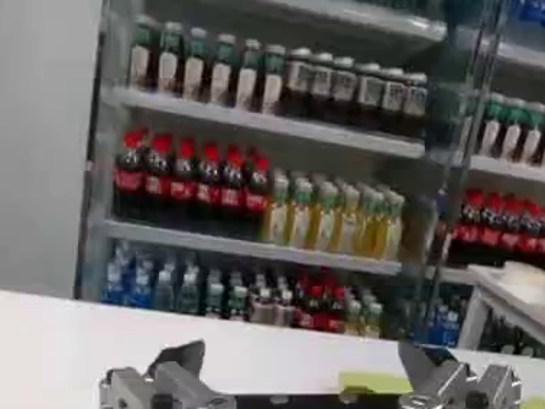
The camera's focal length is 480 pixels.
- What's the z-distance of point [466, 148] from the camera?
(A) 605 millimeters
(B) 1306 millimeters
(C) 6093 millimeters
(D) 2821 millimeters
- B
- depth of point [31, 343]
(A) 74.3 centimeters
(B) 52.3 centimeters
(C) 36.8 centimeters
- B
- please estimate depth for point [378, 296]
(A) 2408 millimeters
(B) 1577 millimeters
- B
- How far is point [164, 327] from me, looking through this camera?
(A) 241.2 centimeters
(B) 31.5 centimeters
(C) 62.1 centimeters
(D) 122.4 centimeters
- C
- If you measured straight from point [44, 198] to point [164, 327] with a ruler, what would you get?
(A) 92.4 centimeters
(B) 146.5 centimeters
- B
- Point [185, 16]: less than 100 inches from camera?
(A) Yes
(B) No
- A
